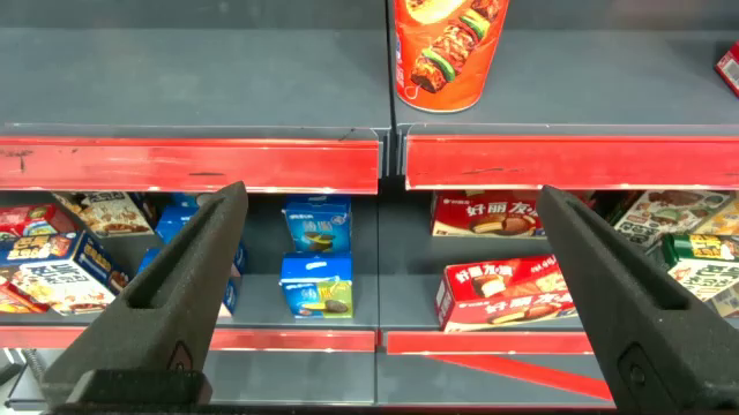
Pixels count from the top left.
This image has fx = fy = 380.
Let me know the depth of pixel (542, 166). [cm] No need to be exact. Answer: 26 cm
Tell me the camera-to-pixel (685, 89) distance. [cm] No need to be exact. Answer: 27 cm
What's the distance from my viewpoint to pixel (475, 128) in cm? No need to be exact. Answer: 25 cm
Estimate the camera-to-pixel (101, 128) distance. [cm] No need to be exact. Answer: 26 cm
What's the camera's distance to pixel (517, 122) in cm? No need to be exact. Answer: 25 cm
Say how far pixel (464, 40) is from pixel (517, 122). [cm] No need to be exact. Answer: 7 cm
